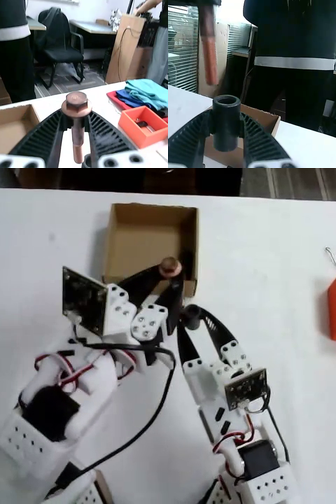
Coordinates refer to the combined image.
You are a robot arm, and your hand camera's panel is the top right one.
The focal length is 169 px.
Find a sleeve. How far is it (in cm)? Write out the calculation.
Position in the image: (227, 122)
Edge pixels: (225, 94), (225, 151)
Size in the image = 151 - 94 = 57 px
Physical size: about 4.5 cm
Depth = focal length * physical size / size in the image = 169 * 4.5 / 57 = 13.3 cm
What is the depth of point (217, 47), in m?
1.272
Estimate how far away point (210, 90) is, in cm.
131.0
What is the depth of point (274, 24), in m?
0.709
